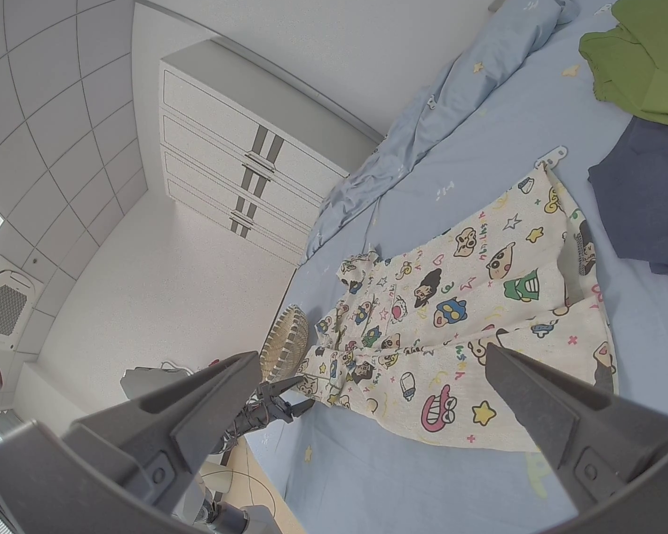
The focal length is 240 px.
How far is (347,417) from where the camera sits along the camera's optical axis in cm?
39.6

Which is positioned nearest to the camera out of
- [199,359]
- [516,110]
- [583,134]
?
[583,134]

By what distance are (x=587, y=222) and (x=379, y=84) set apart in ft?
5.451

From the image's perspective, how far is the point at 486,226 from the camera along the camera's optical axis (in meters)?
0.302

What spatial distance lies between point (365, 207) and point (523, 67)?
66.5cm

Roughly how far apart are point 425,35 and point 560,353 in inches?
65.80

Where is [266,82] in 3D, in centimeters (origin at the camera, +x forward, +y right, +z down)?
(139.1, -51.3, -124.5)

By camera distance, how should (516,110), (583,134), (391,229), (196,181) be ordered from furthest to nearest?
(196,181) > (391,229) > (516,110) > (583,134)

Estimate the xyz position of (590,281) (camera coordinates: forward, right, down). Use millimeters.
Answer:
(142, 217, 21)

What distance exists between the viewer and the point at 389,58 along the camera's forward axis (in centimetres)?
116.3

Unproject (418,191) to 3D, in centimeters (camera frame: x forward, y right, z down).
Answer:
(55.6, 20.6, -18.5)

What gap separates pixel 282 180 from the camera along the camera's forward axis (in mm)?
1689

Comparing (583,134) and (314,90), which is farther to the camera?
(314,90)

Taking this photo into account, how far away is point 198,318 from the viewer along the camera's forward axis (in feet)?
10.070

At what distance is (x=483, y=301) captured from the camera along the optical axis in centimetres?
25.2

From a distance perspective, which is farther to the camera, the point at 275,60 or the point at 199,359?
the point at 199,359

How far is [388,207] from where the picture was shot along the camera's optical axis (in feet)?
2.242

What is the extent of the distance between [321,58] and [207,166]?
3.981ft

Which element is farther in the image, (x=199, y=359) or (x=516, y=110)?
(x=199, y=359)

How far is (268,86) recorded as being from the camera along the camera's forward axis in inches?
54.60

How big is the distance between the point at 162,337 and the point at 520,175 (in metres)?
3.831

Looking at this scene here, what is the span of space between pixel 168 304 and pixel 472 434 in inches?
145.68

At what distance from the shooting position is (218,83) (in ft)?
3.995
